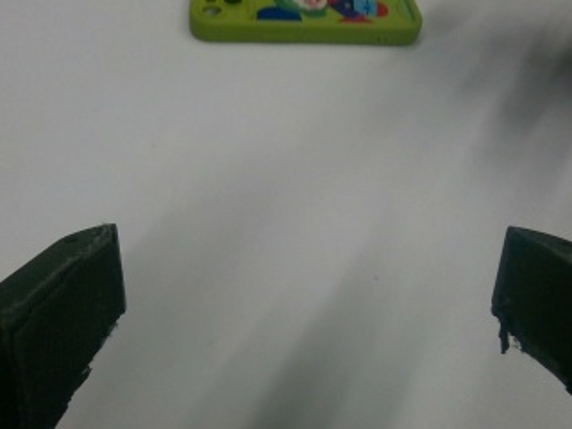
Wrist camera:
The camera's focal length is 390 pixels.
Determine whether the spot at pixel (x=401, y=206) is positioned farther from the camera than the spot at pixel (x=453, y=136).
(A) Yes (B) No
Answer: B
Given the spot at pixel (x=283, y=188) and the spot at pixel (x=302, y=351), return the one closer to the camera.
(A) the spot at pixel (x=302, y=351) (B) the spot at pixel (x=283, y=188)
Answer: A
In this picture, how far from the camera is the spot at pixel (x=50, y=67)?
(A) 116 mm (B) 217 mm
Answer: B
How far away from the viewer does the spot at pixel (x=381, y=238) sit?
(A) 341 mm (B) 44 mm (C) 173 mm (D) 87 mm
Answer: C
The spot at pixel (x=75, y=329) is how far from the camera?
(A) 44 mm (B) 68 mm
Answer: B
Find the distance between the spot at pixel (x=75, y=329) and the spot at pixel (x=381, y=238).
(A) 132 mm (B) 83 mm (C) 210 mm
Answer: A
